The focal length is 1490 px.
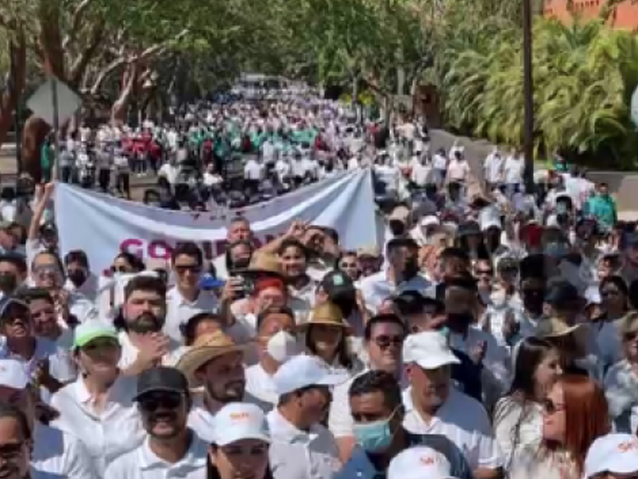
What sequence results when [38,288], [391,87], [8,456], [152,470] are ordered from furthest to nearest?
[391,87]
[38,288]
[152,470]
[8,456]

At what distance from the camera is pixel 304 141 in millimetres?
47846

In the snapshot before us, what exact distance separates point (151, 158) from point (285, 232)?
35.6m

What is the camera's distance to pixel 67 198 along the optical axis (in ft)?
42.2

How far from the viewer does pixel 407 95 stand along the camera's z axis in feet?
229

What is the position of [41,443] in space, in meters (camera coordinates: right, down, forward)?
(-1.01, 0.74, 5.40)

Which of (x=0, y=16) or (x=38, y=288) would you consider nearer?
(x=38, y=288)

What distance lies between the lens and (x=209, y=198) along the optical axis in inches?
867

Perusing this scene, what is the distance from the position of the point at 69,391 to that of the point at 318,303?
2419mm

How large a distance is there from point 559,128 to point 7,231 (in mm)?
25519

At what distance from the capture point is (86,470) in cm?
517

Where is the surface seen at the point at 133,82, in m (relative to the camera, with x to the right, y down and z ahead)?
(-5.85, -4.97, 47.21)

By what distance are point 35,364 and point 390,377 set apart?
2661 mm

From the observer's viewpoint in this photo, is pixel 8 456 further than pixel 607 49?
No

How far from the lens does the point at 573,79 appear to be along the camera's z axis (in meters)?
36.7

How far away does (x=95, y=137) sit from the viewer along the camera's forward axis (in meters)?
44.6

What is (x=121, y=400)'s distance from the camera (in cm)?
637

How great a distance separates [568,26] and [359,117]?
37620 millimetres

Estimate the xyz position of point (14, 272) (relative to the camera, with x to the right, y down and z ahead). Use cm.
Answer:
(-203, 22, 993)

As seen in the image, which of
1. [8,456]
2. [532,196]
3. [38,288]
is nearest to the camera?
[8,456]

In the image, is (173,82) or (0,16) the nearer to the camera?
(0,16)

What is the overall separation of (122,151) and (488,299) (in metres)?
34.9

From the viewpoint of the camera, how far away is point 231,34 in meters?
26.2
